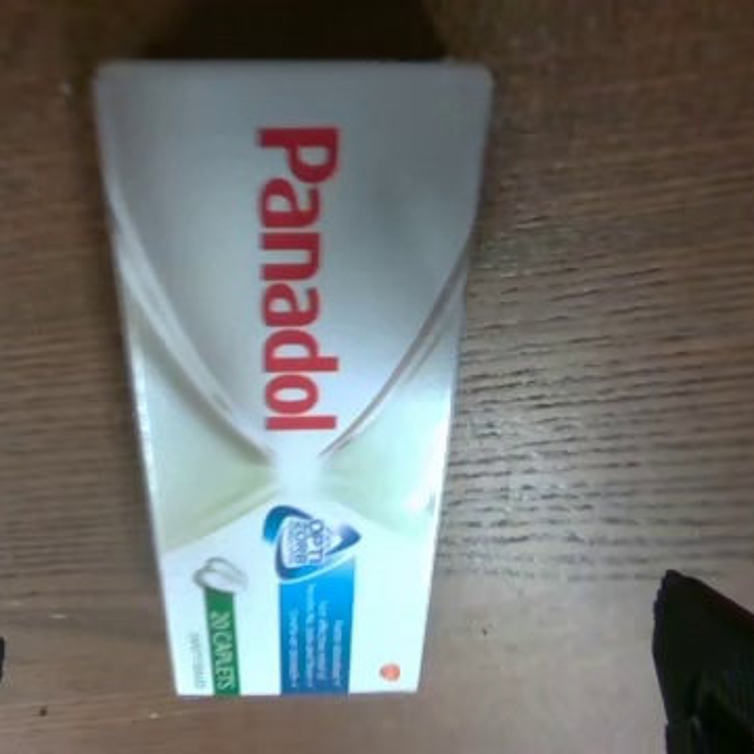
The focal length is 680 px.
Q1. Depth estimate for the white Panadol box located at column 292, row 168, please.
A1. Roughly 91 mm.

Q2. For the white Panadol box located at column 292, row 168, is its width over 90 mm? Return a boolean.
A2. false

